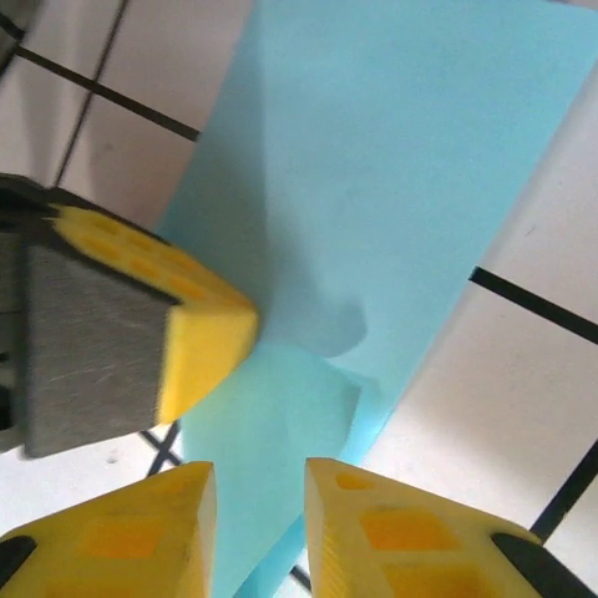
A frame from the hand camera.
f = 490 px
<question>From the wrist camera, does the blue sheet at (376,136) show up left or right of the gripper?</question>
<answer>right</answer>
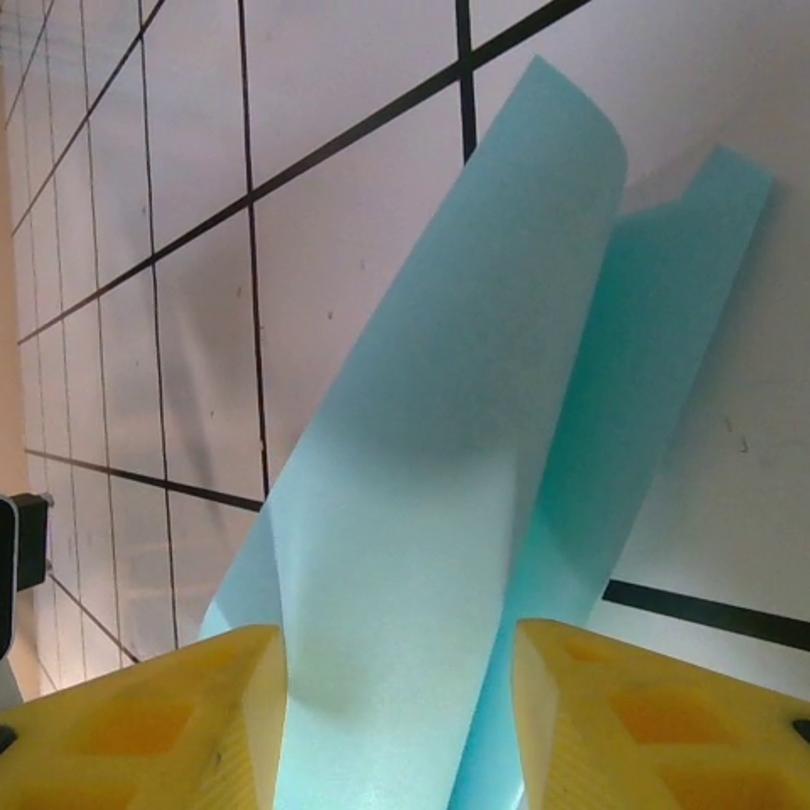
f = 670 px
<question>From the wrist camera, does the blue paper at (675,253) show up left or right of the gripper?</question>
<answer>right</answer>
